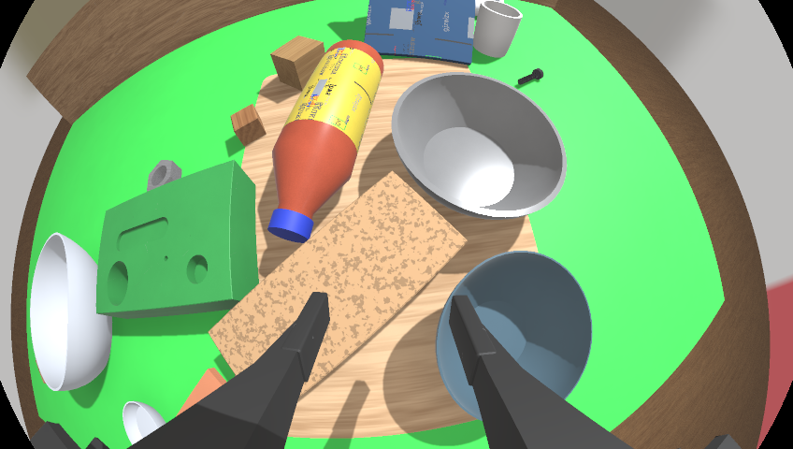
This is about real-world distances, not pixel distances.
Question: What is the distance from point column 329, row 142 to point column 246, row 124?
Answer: approximately 11.7 cm

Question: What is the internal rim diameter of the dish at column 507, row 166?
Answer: approximately 13.6 cm

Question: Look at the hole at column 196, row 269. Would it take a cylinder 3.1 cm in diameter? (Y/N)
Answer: N

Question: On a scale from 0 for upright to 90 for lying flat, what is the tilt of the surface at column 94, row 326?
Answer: approximately 15 degrees

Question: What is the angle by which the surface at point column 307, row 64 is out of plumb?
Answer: approximately 0 degrees

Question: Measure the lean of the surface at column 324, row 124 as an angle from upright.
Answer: approximately 67 degrees

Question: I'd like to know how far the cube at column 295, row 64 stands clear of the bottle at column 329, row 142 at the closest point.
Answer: approximately 2.1 cm

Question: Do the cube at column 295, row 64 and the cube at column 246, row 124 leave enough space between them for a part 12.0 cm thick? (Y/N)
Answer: N

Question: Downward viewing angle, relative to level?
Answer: approximately 69 degrees

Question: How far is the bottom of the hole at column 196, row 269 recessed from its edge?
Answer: approximately 1.0 cm

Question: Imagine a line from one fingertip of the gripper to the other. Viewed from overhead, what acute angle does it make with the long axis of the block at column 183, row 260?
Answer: approximately 14 degrees

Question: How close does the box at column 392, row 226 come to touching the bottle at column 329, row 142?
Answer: approximately 0.7 cm

